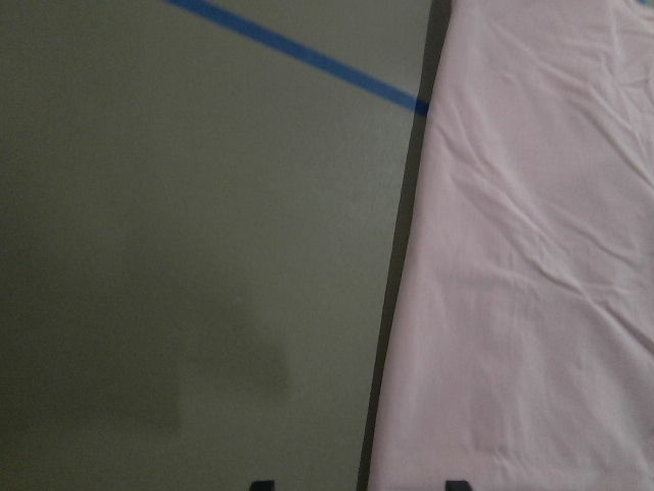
Which is further into the scene, the spot at (x=381, y=284) or the spot at (x=63, y=407)? Answer in a sentence. I'd go with the spot at (x=381, y=284).
I'd like the distance from the camera to the spot at (x=66, y=416). A rough figure will do. Answer in a sentence. The depth is 0.18m.
distance from the spot at (x=268, y=87) to the spot at (x=381, y=284)? A rough figure will do. Tell me briefly. ~0.11m
Which one is closer up, the spot at (x=119, y=288) or the spot at (x=268, y=87)? Tell me briefly. The spot at (x=119, y=288), by the look of it.
Of the spot at (x=577, y=142) and the spot at (x=320, y=197), which one is farther from the camera? Answer in a sentence. The spot at (x=577, y=142) is the farther one.
how far apart the spot at (x=119, y=288) and the spot at (x=320, y=197)
A rough figure will do. Answer in a sentence. They're about 0.10m apart.
Kindly provide the distance between the spot at (x=577, y=142) and the spot at (x=66, y=416). A rough figure will do. Answer in a sentence. It's about 0.32m.
